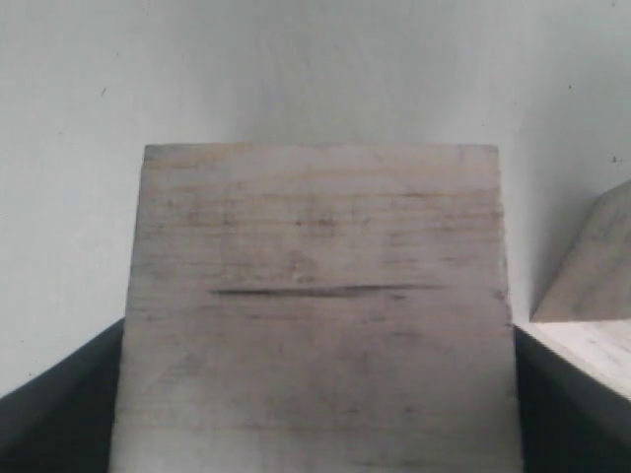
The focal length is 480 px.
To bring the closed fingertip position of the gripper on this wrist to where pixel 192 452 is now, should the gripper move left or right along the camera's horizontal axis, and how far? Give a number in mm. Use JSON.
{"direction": "left", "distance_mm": 23}

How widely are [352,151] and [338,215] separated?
0.049 feet

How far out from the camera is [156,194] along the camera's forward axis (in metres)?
0.106

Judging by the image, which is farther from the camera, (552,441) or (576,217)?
(576,217)

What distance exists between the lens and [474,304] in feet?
0.323

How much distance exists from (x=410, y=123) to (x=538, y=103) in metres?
0.054

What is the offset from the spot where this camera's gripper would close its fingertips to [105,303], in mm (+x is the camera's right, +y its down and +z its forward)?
(-77, 0, 61)

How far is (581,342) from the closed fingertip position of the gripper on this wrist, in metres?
0.097

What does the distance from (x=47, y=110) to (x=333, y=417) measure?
172 mm

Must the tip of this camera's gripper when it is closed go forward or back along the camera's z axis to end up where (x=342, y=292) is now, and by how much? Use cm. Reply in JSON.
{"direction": "back", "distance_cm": 2.0}

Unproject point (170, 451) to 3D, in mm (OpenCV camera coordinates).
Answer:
(-27, 45, 93)

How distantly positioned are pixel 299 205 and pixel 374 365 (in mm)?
36

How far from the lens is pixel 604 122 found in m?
0.201

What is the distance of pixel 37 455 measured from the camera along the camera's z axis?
7.1cm

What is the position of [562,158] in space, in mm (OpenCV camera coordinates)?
(100, -24, 197)

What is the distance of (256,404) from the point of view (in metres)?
0.096

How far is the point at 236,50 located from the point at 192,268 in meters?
0.131

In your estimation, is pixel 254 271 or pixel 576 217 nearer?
pixel 254 271

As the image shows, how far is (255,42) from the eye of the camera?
20.6 centimetres

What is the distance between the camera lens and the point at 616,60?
0.681ft

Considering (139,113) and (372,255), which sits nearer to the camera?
(372,255)

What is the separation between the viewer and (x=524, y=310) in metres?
0.182

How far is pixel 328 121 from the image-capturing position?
19.8 centimetres

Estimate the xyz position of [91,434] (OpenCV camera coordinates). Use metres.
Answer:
(-0.040, 0.039, 0.088)
